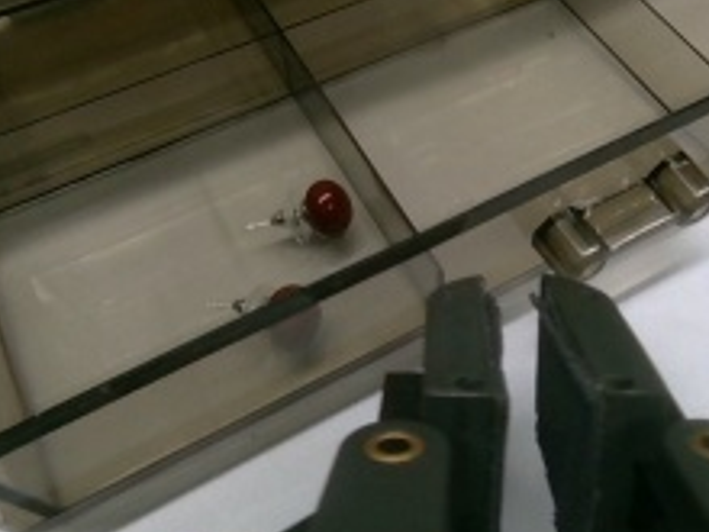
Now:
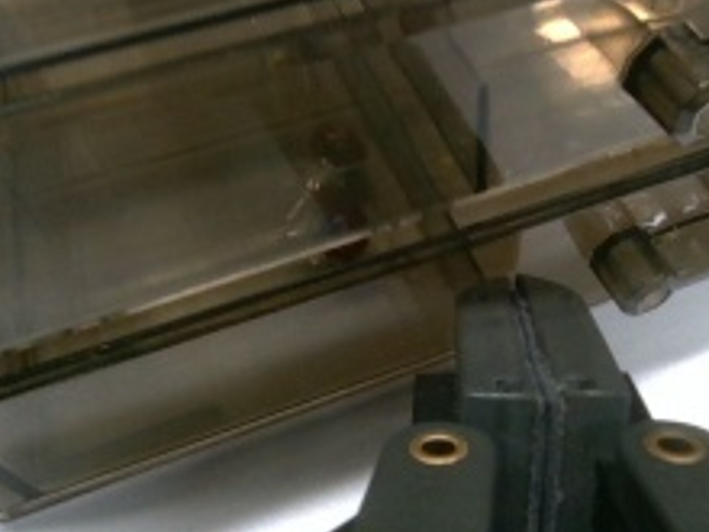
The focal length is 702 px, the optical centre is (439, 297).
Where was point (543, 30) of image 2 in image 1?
out of view
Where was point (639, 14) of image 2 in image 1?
out of view
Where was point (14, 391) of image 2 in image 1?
on the gripper
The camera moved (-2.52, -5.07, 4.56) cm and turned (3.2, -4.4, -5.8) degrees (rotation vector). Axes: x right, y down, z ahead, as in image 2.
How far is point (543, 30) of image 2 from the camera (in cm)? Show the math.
Match in image 1: out of view, so can't triangulate
Depth: about 7.6 cm
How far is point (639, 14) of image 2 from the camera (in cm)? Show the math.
Match in image 1: out of view, so can't triangulate
Depth: about 7.9 cm
